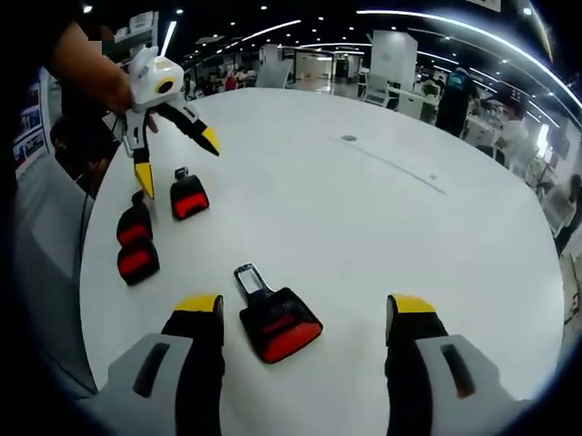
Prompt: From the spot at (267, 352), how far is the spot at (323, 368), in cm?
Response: 4.4 cm

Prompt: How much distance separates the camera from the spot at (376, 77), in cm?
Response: 257.4 cm

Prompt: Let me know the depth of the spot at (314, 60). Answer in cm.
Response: 463.2 cm

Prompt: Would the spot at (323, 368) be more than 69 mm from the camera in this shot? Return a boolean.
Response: true

